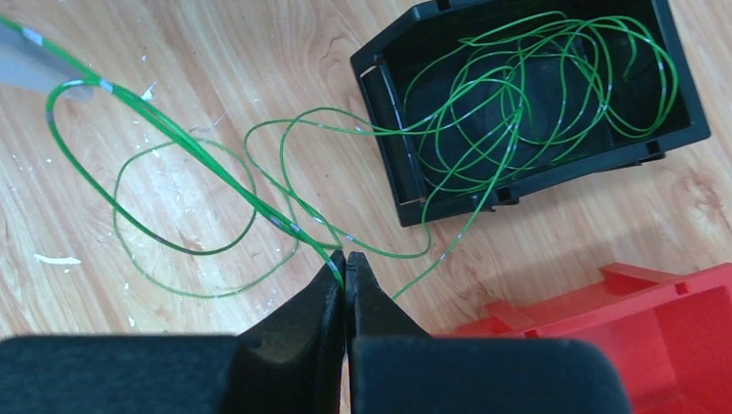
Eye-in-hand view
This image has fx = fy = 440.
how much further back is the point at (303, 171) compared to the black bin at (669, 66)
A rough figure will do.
78 millimeters.
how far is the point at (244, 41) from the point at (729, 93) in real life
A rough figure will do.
363 millimeters.
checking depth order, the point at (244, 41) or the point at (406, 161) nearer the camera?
The point at (406, 161).
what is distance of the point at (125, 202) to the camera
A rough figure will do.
323 millimeters.
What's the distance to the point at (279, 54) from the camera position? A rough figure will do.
325 millimeters.
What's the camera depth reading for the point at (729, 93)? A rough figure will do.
325 millimeters.
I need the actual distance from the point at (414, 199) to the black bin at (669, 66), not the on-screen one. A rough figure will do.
163 millimeters.
